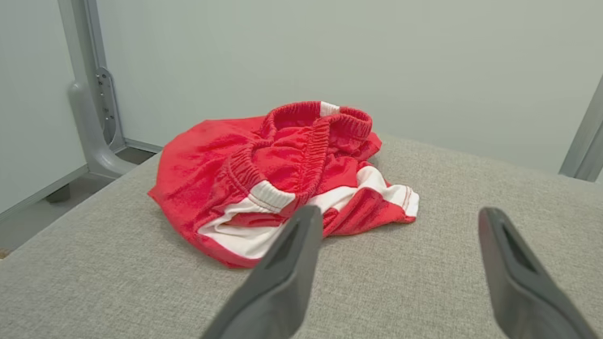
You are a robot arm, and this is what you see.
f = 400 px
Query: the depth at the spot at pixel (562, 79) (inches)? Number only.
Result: 24.1
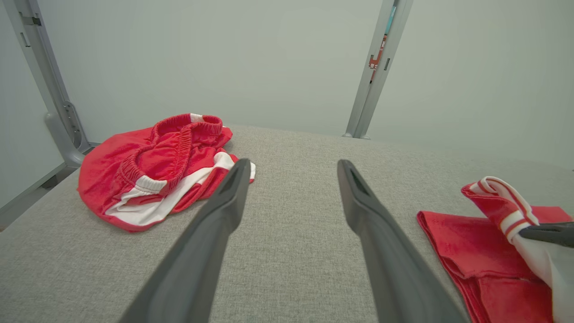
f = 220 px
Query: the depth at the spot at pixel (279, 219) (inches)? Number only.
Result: 9.6
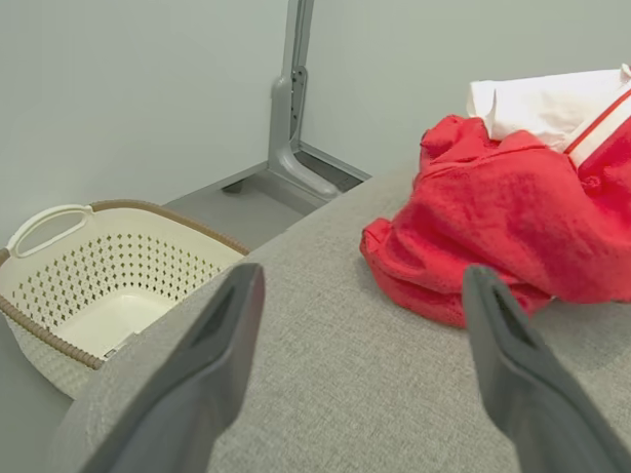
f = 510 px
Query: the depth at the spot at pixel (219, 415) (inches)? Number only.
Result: 3.2
